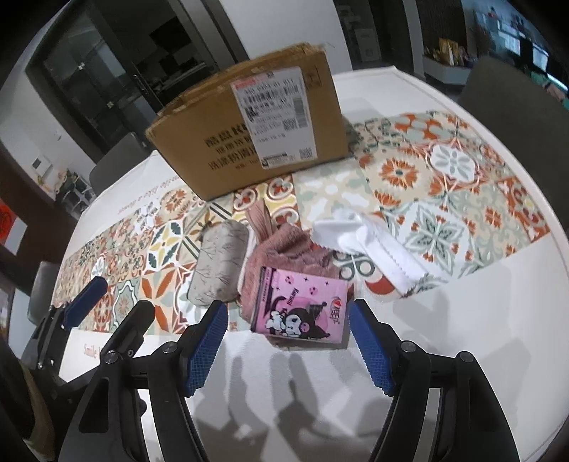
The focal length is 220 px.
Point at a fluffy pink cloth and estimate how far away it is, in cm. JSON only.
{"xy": [293, 247], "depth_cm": 21.3}
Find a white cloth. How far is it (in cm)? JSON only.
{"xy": [350, 233], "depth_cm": 20.7}
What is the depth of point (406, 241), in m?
0.20
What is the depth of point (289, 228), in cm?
20.4
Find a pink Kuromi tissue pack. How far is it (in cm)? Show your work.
Pixel: (297, 305)
Opposite edges: (295, 338), (306, 274)
Span in the image = √((306 − 295)² + (338 − 274)²) = 65 px
Real span ≈ 5.0 cm
Depth = focal length × real span / span in the image = 220 × 5.0 / 65 = 16.9 cm
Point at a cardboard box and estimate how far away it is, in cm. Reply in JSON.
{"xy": [202, 135], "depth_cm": 22.4}
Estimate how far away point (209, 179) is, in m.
0.28
